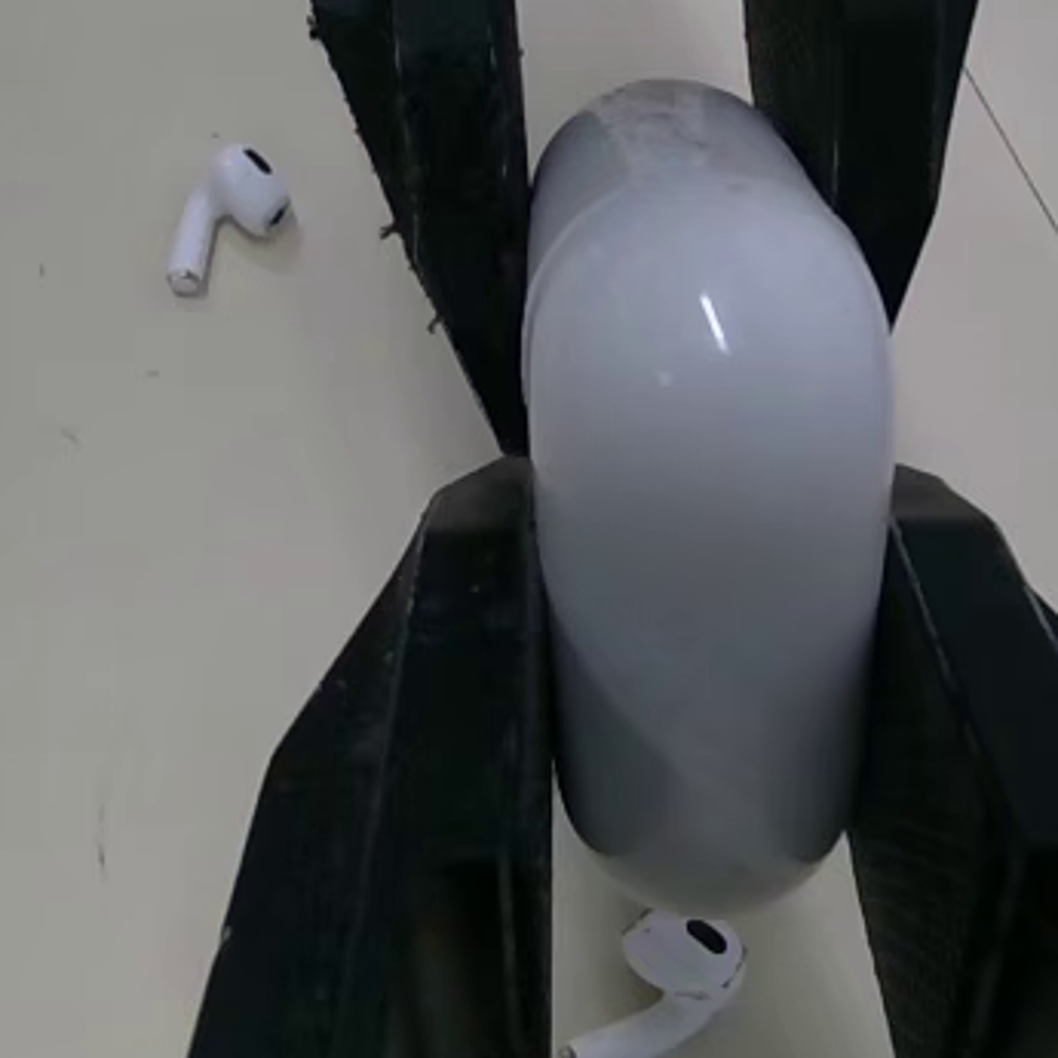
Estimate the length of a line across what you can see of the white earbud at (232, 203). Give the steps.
Actual size: about 2.8 cm
Opposite edges: (168, 268), (268, 168)
Size in pixels = sqrt((268 - 168)^2 + (268 - 168)^2) = 141 px
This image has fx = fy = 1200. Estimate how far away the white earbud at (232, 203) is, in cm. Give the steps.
Distance = focal length * actual size / size in pixels = 1200 * 2.8 / 141 = 23.8 cm
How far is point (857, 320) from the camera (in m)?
0.072
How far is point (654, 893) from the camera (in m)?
0.080
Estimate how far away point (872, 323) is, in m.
0.073
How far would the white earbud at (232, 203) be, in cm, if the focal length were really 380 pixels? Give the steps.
Distance = focal length * actual size / size in pixels = 380 * 2.8 / 141 = 7.5 cm
